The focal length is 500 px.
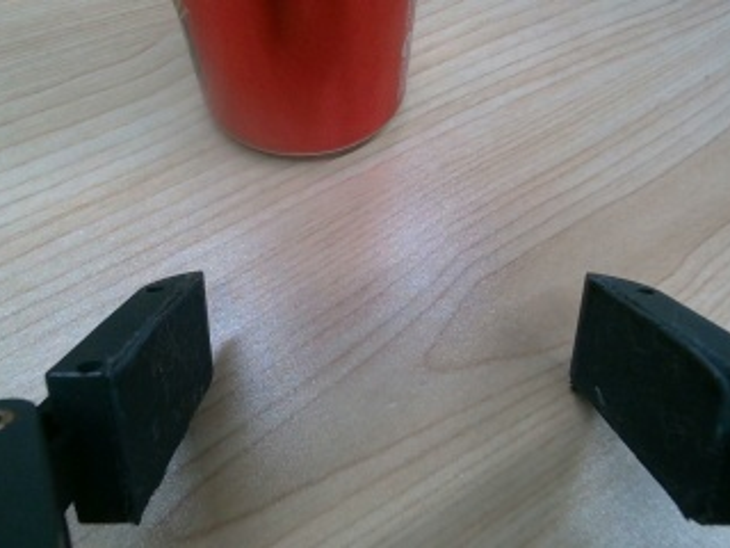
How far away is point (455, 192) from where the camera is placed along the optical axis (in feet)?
0.420

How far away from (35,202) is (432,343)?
0.105m

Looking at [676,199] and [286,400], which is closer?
[286,400]

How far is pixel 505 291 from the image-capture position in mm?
115

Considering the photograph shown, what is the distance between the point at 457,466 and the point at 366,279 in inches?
1.74

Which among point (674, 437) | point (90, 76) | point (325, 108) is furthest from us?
point (90, 76)

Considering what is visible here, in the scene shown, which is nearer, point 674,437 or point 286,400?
point 674,437

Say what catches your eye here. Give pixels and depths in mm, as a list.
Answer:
- can (299, 69): 108 mm

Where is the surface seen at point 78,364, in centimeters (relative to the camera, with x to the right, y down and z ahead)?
(-3.5, 1.1, 6.0)

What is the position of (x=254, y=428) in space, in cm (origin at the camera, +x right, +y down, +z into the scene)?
(-2.2, 3.1, 9.8)

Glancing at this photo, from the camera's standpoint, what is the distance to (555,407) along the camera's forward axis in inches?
4.03

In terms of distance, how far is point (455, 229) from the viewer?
0.122 m

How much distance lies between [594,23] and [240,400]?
16.0cm

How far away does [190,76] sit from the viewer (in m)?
0.145

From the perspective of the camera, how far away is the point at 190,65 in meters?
0.148

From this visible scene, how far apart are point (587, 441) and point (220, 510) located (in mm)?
72

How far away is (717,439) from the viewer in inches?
2.46

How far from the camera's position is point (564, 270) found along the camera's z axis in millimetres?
118
